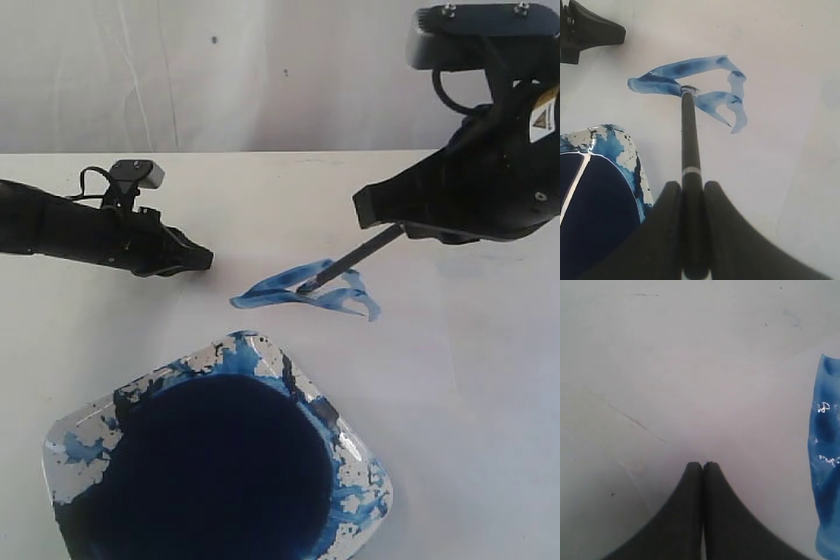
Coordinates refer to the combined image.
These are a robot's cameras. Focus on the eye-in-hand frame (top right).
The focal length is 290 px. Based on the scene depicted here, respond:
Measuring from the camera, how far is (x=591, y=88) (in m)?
0.39

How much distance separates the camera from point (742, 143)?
0.36 m

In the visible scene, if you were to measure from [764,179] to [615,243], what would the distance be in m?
0.18

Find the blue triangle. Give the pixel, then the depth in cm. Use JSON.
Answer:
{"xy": [688, 65], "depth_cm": 39.3}

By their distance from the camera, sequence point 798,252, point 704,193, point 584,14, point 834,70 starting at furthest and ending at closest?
point 834,70 → point 584,14 → point 798,252 → point 704,193

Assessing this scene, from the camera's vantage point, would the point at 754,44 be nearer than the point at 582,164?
No

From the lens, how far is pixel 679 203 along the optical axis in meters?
0.10

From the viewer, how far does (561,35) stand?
313mm

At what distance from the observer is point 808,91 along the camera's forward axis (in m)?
0.37

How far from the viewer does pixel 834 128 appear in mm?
355

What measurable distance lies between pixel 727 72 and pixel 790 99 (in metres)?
0.09

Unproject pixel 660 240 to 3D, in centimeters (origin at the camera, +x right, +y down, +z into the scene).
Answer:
(-1.1, 2.7, 7.8)

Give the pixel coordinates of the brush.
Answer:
(689, 141)

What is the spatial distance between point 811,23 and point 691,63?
0.17 meters

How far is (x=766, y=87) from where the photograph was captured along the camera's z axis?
0.38 meters

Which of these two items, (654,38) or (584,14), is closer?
(584,14)

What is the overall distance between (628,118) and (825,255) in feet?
0.91

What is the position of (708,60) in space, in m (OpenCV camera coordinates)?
(0.012, -0.110, 0.394)

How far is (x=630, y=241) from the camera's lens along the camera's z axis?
0.08 metres
